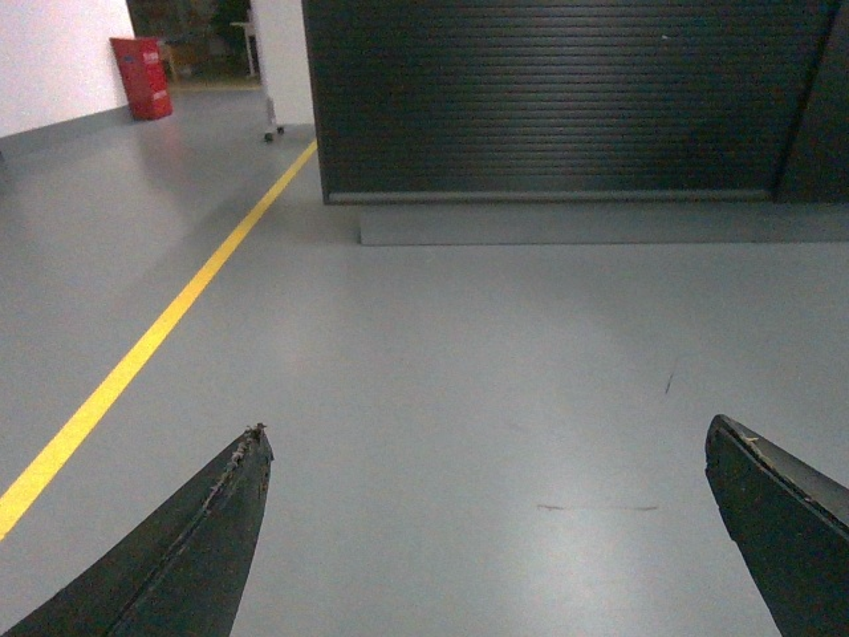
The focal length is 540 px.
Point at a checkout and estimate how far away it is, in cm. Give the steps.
Pixel: (556, 101)
Edges: (315, 100), (799, 100)
Size in the image = 799 - 315 = 484 px
Physical size ≈ 133.1 cm
Distance = focal length * physical size / size in the image = 540 * 133.1 / 484 = 148.5 cm
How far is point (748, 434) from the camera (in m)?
0.089
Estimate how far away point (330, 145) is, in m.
1.537
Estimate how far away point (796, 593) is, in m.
0.078
